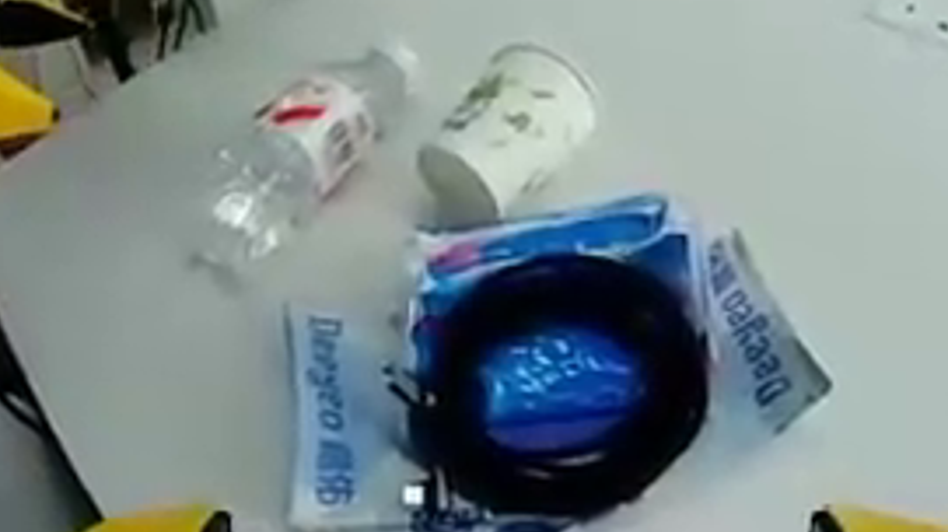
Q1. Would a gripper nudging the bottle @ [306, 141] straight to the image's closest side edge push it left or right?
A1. left

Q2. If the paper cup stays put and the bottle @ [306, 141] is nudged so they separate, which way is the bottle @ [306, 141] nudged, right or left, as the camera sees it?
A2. left

